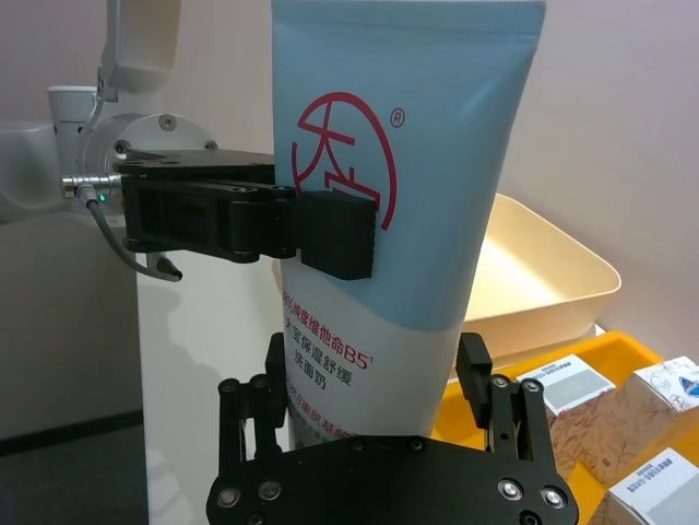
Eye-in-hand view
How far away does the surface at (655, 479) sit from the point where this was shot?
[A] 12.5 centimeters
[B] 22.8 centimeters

B

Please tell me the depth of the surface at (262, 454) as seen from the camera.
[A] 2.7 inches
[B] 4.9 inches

B

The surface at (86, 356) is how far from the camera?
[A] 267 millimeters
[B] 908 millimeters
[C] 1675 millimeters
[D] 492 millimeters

B

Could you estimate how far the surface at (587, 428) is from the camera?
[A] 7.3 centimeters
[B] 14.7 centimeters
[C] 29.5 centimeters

C

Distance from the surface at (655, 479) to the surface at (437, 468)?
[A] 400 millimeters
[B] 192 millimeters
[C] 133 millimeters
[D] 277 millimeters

B

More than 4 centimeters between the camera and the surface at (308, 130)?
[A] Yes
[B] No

A

